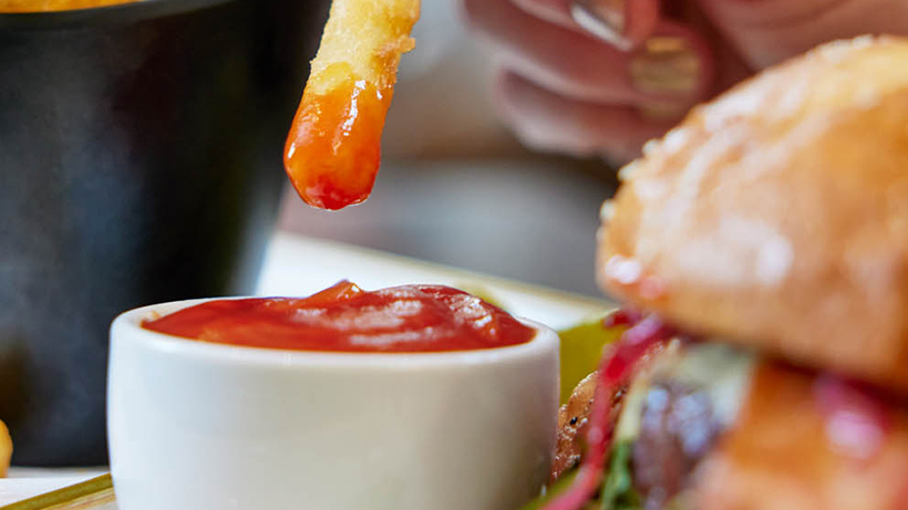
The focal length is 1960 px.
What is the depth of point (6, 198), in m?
0.323
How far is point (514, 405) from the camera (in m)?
0.272
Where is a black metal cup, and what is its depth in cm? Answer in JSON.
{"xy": [52, 172], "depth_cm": 32.2}
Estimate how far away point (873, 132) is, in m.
0.234
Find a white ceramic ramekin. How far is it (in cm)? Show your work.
Location: (326, 459)
Endpoints: (111, 453), (545, 470)
Size in the image = sqrt((545 - 111)^2 + (470 - 453)^2) = 434 px
Actual size: about 5.9 cm
Distance = focal length * actual size / size in the image = 1960 * 5.9 / 434 = 26.6 cm
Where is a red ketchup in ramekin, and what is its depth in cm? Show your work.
Location: (350, 321)
Endpoints: (142, 324), (533, 332)
Size in the image = sqrt((533 - 142)^2 + (332 - 324)^2) = 391 px
Actual size: about 5.6 cm
Distance = focal length * actual size / size in the image = 1960 * 5.6 / 391 = 28.1 cm
